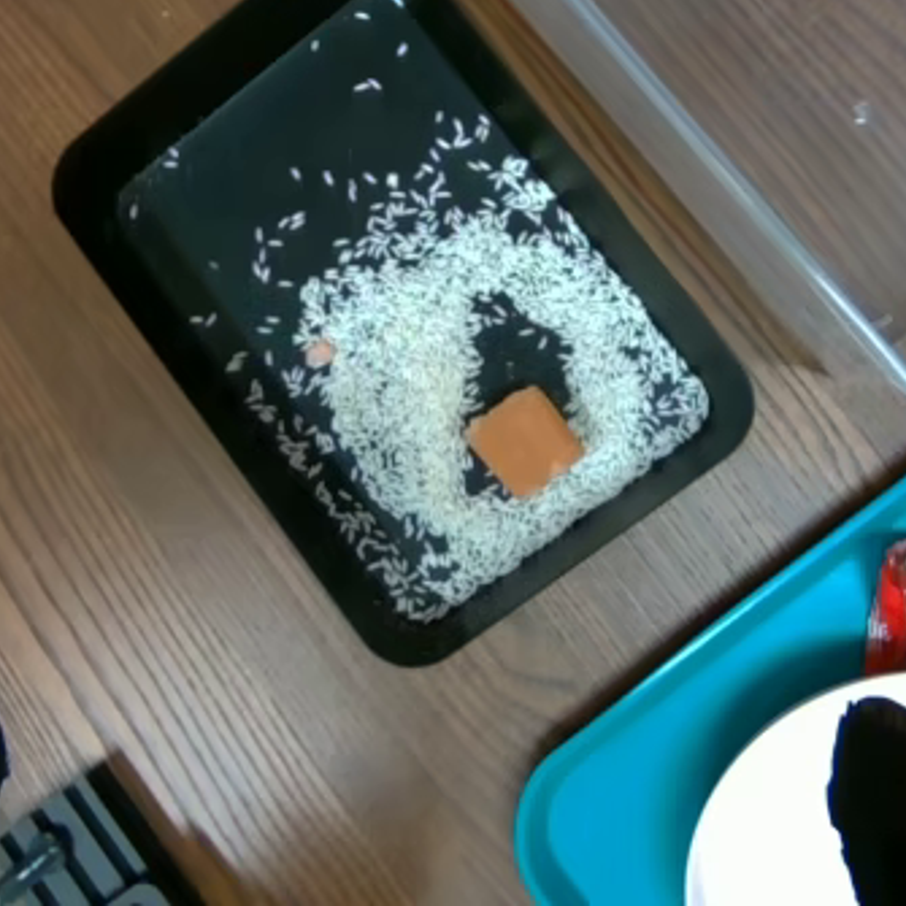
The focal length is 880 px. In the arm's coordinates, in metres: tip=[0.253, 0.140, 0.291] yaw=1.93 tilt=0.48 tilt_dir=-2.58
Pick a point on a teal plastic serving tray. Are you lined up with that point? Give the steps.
Teal plastic serving tray: pixel (617, 793)
Spot straight below the gripper: (485, 508)
Gap right in the picture ≈ 0.059 m
Gap up in the picture ≈ -0.124 m
Picture right, in the arm's axes = (cos(yaw), sin(yaw)) = (cos(1.93), sin(1.93)) = (-0.352, 0.936)
Picture up, in the arm's axes = (-sin(yaw), cos(yaw)) = (-0.936, -0.352)
Move = gap right * picture right + gap up * picture up = 0.059 * (-0.352, 0.936) + (-0.124) * (-0.936, -0.352) = (0.095, 0.099) m
Goal = tip + move = (0.253, 0.140) + (0.095, 0.099) = (0.348, 0.239) m
Distance to move = sqrt(0.095^2 + 0.099^2) = 0.137 m
Lined up (within 0.02 m)? 0.137 >= 0.02, so no
